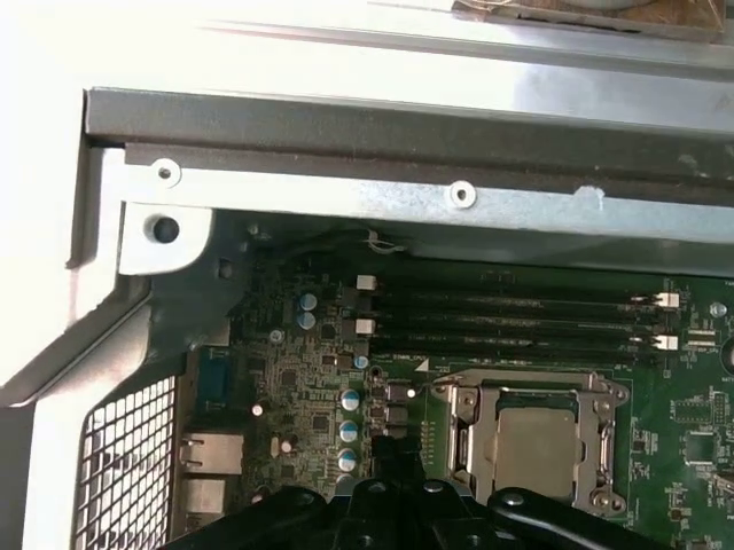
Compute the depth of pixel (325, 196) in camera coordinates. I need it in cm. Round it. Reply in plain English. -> Pixel (325, 196) lies at roughly 8 cm from the camera.
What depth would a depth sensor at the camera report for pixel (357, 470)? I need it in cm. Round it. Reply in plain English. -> From the lens, pixel (357, 470) is about 22 cm away.
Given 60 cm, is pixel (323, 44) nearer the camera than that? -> yes
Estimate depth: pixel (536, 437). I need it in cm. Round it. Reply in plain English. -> From where the picture was taken, pixel (536, 437) is about 22 cm away.
